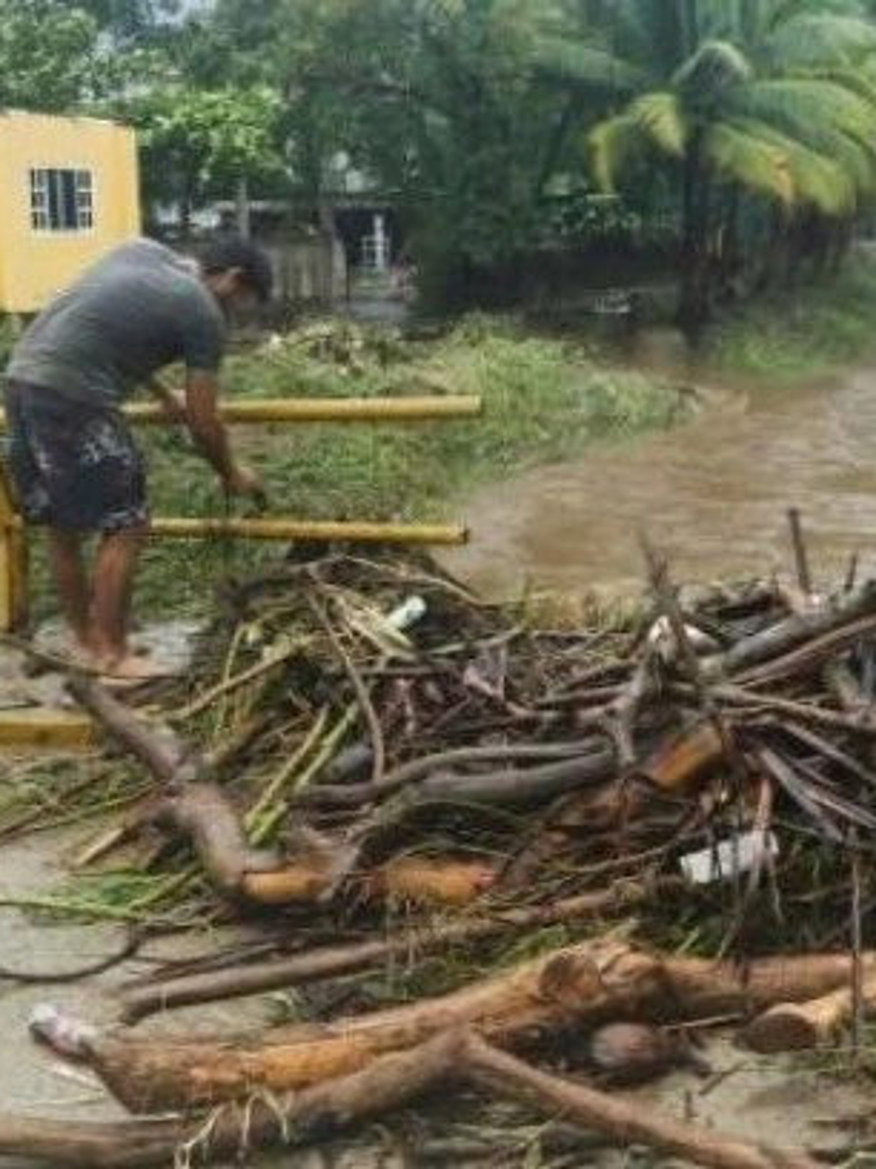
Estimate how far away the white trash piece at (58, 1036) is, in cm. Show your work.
Edges: (28, 1016), (92, 1049)
True size ~ 14.5 cm
Size in the image = sqrt((92 - 28)**2 + (1049 - 1016)**2) = 72 px
Focal length ~ 1950 px
Distance from the camera = focal length * true size / size in the image = 1950 * 14.5 / 72 = 392.7 cm
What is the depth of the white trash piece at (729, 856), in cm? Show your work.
Edges: (679, 874), (777, 840)
True size ~ 23.1 cm
Size in the image = sqrt((777 - 679)**2 + (874 - 840)**2) = 104 px
Distance from the camera = focal length * true size / size in the image = 1950 * 23.1 / 104 = 433.1 cm
